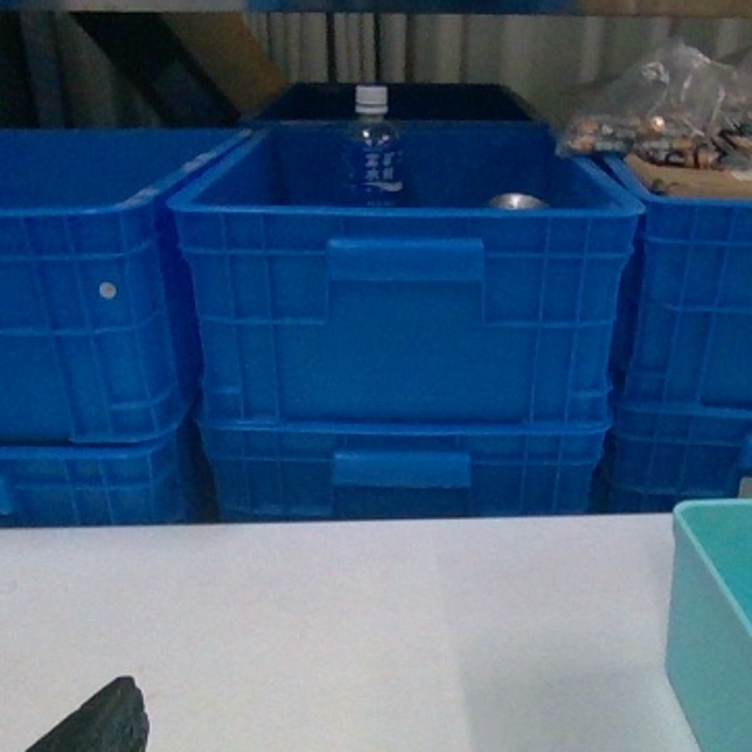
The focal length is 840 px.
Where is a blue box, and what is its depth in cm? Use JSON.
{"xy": [435, 310], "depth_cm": 58.0}
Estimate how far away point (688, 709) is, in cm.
43.1
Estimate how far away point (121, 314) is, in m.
0.539
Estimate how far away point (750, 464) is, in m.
0.668
